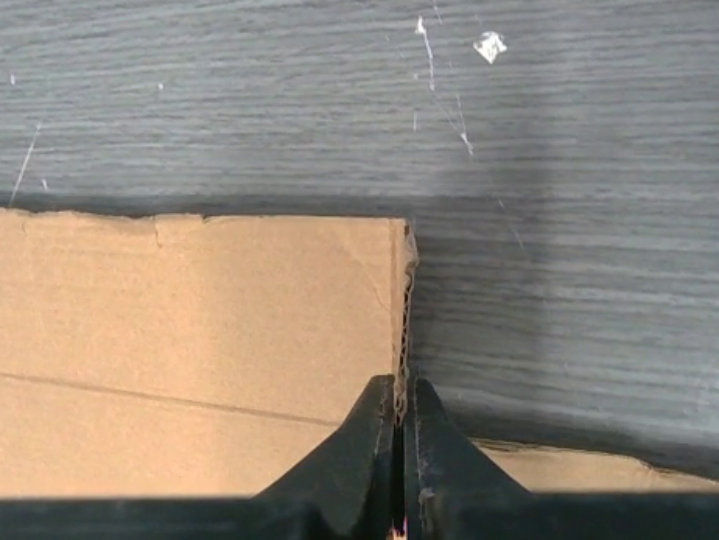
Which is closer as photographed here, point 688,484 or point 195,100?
point 688,484

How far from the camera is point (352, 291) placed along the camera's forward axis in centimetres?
17.5

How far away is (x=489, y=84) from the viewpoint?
0.16 m

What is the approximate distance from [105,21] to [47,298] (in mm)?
92

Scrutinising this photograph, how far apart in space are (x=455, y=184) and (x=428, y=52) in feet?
0.12

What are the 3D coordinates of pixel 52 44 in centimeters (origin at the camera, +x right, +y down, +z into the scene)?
(-9.8, -7.2, 20.8)

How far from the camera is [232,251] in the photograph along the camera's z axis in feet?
0.62

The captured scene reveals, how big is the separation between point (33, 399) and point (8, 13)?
0.13m

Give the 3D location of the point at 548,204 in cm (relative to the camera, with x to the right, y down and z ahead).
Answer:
(5.0, -1.7, 15.9)

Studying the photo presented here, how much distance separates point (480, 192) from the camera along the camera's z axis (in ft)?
0.54

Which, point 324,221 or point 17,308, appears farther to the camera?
point 17,308

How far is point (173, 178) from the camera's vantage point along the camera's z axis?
198 mm

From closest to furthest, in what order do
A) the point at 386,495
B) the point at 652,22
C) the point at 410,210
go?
1. the point at 386,495
2. the point at 652,22
3. the point at 410,210

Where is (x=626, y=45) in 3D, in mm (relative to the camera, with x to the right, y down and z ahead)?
(65, -55, 148)

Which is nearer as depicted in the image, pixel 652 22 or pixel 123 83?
pixel 652 22

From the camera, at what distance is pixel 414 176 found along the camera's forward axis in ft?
0.56

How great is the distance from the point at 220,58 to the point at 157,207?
0.05 m

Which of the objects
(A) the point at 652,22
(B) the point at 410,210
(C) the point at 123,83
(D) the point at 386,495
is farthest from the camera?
(C) the point at 123,83

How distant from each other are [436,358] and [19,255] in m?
0.15

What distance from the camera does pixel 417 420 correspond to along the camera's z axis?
0.11 m

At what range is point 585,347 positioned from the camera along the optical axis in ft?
0.53

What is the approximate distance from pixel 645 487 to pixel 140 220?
0.17 metres

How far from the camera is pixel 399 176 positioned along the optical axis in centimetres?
17.3
